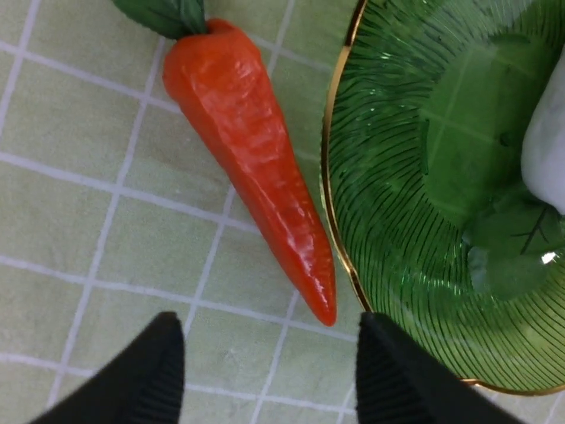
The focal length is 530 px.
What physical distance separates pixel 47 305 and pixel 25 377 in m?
0.032

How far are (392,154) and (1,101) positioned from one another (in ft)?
0.573

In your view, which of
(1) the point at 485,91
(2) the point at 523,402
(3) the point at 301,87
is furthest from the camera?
(2) the point at 523,402

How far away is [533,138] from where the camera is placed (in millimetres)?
264

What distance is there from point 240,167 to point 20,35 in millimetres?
97

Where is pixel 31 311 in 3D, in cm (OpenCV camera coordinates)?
(-10.3, 4.1, 21.6)

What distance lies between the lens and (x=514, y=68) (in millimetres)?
289

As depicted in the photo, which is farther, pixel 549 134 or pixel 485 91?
pixel 485 91

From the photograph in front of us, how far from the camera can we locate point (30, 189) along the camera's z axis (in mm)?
210

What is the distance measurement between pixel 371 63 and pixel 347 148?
40mm

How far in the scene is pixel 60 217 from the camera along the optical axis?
0.215 metres

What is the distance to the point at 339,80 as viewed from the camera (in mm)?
210

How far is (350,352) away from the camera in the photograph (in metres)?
0.276

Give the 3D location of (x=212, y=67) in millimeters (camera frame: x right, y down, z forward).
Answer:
(-25, -52, 193)

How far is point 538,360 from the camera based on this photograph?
0.947ft

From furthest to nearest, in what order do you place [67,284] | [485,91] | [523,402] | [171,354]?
[523,402]
[485,91]
[67,284]
[171,354]

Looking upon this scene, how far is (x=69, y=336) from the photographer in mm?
223

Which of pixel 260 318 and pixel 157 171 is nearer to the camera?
pixel 157 171

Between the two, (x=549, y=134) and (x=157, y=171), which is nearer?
(x=157, y=171)

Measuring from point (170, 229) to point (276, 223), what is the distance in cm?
4.8

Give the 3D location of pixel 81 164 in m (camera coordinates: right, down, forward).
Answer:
(-0.082, -0.019, 0.216)

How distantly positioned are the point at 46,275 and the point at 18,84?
7.6 centimetres

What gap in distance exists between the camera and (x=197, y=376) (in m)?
0.248
